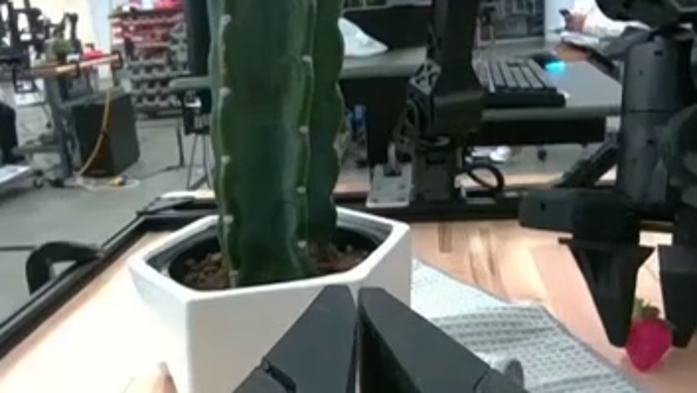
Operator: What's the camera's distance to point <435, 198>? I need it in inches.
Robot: Approximately 31.3 inches.
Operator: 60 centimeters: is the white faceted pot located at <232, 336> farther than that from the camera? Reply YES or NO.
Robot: NO.
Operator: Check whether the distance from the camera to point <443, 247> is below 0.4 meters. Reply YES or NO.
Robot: NO.
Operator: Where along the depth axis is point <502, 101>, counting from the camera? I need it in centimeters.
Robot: Approximately 108.1 centimeters.
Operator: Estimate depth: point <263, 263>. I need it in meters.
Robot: Approximately 0.319 meters.
